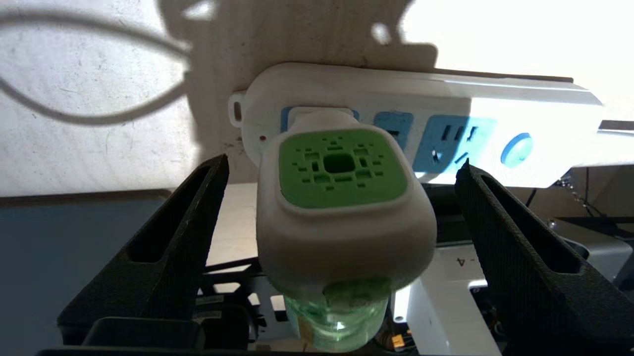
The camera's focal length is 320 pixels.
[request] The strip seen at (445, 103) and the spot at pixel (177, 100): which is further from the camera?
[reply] That's the spot at pixel (177, 100).
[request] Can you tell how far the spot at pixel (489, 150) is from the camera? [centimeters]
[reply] I'd estimate 17.3 centimeters.
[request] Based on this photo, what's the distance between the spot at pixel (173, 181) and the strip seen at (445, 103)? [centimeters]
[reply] Just about 17.9 centimeters.
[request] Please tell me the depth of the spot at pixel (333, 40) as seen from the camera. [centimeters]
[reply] The depth is 16.3 centimeters.
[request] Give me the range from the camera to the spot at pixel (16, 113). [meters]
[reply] Somewhere near 0.174 meters.
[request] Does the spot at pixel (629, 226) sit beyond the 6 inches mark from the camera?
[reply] Yep.
